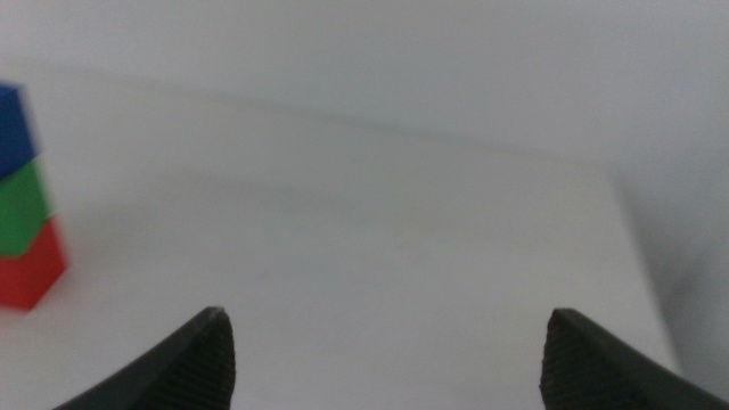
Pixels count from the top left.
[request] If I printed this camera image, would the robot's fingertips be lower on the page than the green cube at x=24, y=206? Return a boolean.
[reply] True.
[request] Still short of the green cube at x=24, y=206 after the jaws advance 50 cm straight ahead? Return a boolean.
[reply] false
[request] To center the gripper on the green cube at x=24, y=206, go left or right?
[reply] The green cube at x=24, y=206? left.
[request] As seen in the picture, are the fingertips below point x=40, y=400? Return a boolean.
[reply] False.
